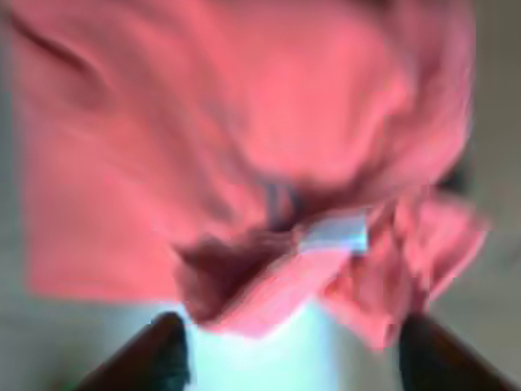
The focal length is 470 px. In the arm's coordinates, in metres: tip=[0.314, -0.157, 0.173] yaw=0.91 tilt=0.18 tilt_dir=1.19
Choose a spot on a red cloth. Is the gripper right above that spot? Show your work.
Red cloth: at (243, 92)
Spot straight below the gripper: (240, 120)
Offset right in the picture ≈ 0.002 m
Offset up in the picture ≈ 0.014 m
Picture right, in the arm's axes = (cos(yaw), sin(yaw)) = (cos(0.91), sin(0.91)) = (0.614, 0.790)
Picture up, in the arm's axes = (-sin(yaw), cos(yaw)) = (-0.790, 0.614)
Move = offset right · picture right + offset up · picture up = 0.002 · (0.614, 0.790) + 0.014 · (-0.790, 0.614) = (-0.010, 0.010) m
Target = tip + move = (0.314, -0.157) + (-0.010, 0.010) = (0.304, -0.147) m
Distance to move = √((-0.010)² + 0.010²) = 0.014 m
Lined up (within 0.02 m)? 0.014 < 0.02, so yes
